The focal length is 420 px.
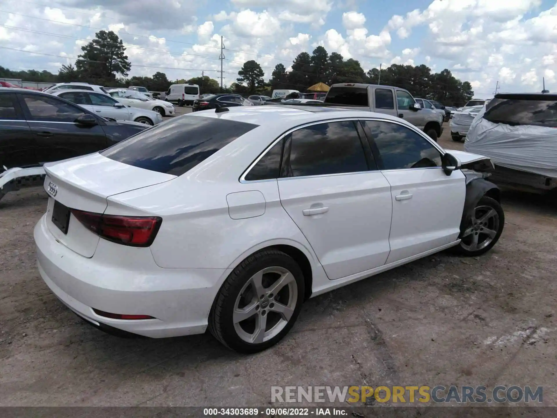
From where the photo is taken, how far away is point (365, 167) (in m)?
3.44

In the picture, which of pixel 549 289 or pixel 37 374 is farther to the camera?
pixel 549 289

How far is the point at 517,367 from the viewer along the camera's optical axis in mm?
2883

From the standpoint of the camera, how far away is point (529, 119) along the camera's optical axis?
672 cm

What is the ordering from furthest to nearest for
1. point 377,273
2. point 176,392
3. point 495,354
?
point 377,273 → point 495,354 → point 176,392

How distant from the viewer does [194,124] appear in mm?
3295

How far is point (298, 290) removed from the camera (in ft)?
9.80

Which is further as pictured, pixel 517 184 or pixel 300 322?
pixel 517 184

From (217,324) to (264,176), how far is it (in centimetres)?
99

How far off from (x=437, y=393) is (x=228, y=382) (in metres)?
1.30

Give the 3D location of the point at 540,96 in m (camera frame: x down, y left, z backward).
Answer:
(-1.77, -4.13, -6.69)

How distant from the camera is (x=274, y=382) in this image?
2.66 metres

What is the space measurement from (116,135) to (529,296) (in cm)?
606

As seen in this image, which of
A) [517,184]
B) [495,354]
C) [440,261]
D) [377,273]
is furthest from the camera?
[517,184]

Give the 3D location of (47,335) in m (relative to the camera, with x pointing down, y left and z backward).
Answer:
(0.92, 1.67, -3.07)

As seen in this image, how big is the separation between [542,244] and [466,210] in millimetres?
1712

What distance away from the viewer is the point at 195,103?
2698cm

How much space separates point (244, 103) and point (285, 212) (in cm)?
1978

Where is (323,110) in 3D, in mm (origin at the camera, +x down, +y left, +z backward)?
(-821, -377, -3547)

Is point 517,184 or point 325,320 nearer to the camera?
point 325,320

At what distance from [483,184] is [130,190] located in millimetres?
3791

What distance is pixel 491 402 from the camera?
258 centimetres

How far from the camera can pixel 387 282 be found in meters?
4.16
